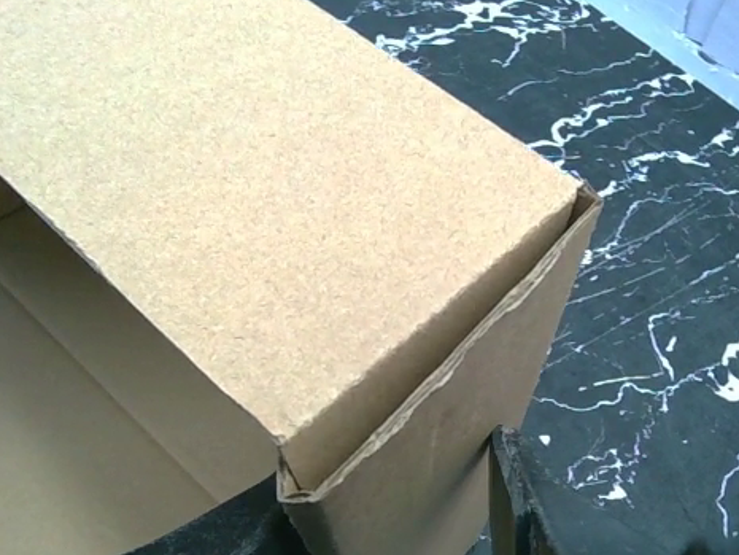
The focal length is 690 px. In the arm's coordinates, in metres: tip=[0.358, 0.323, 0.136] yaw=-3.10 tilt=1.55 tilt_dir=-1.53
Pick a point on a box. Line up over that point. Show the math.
Box: at (270, 234)
Where the gripper would land: (416, 443)
Gap right in the image ≈ -0.025 m
Gap up in the image ≈ -0.007 m (as if seen from straight overhead; perspective puts the point's pixel above the landing spot)
Image right, in the arm's axes = (cos(yaw), sin(yaw)) = (cos(-3.10), sin(-3.10)) = (-0.999, -0.042)
Image up, in the arm's axes = (-sin(yaw), cos(yaw)) = (0.042, -0.999)
Move = gap right × image right + gap up × image up = -0.025 × (-0.999, -0.042) + (-0.007) × (0.042, -0.999) = (0.025, 0.008) m
Goal = tip + move = (0.358, 0.323) + (0.025, 0.008) = (0.383, 0.331) m
Distance to move = √(0.025² + 0.008²) = 0.026 m
Lined up already (within 0.02 m)? 0.026 ≥ 0.02, so no
